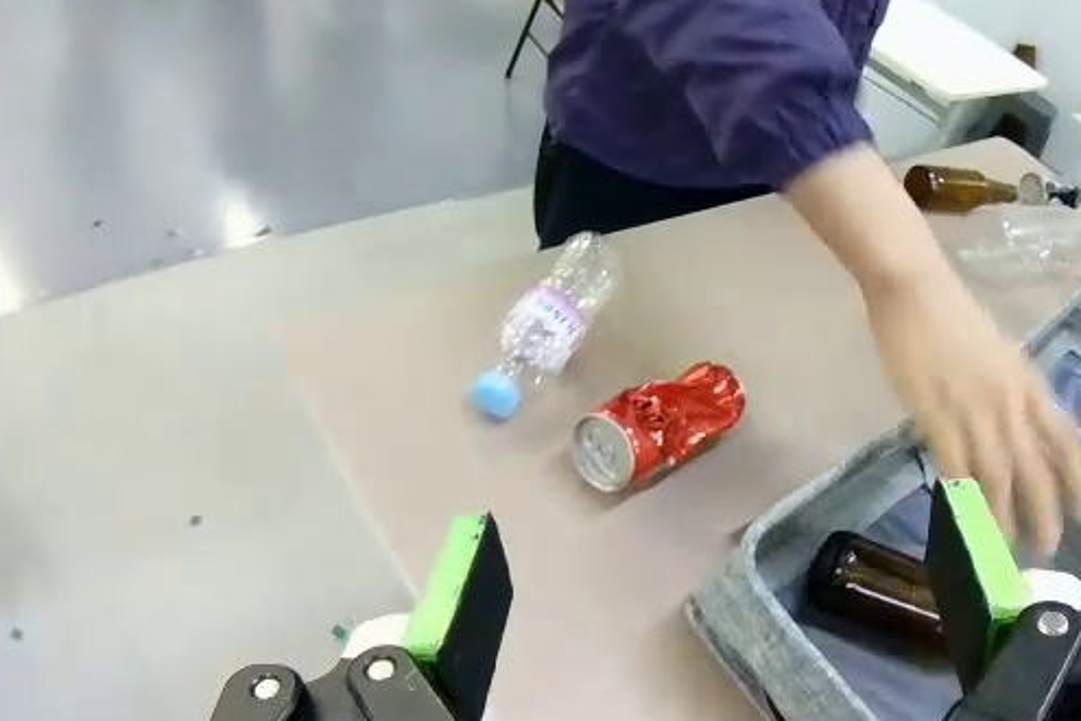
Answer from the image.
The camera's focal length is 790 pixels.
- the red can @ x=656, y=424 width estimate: 6.0 cm
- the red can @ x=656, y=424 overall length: 13.3 cm
